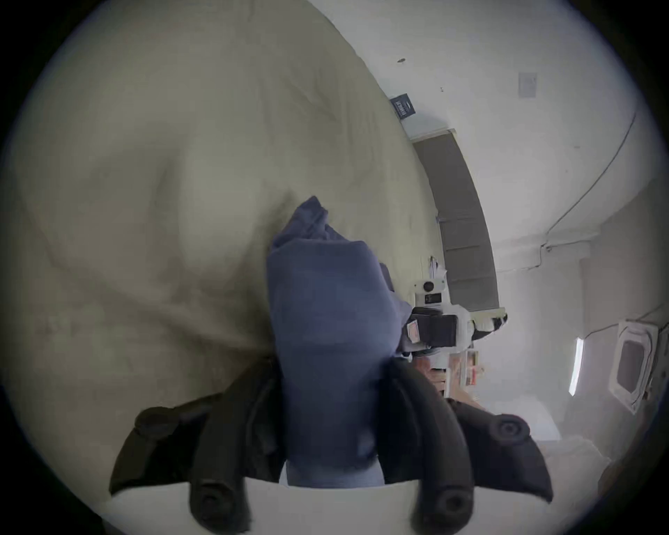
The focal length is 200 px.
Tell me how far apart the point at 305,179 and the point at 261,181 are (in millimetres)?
41

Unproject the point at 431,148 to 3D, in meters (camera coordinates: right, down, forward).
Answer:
(0.621, -0.769, 1.020)

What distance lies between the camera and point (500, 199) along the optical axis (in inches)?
70.04

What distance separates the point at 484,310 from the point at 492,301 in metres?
0.082

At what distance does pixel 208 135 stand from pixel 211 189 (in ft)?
0.093

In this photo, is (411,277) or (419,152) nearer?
(411,277)

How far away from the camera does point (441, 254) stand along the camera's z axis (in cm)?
89.5

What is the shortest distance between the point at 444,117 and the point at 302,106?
1386 millimetres

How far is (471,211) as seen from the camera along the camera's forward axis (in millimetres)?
869

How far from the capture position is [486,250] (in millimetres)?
813

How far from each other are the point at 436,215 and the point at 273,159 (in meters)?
1.023

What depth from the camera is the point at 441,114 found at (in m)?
0.895

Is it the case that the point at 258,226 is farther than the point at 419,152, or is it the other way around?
the point at 419,152

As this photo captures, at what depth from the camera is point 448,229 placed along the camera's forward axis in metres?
0.922

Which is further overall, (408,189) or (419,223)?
(419,223)

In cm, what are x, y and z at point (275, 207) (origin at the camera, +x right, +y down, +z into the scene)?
(-3.2, -3.3, 10.1)

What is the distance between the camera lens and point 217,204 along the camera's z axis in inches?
2.83

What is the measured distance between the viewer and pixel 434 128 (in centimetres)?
102.5

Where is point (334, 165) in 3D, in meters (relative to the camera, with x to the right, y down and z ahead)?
(-0.001, -0.093, 0.164)

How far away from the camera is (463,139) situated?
1078 millimetres

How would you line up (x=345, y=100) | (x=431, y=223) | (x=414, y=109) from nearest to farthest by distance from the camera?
(x=345, y=100) → (x=431, y=223) → (x=414, y=109)

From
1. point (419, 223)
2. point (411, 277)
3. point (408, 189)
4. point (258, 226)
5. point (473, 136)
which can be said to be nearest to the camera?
point (258, 226)

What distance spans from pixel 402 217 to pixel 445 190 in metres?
0.829
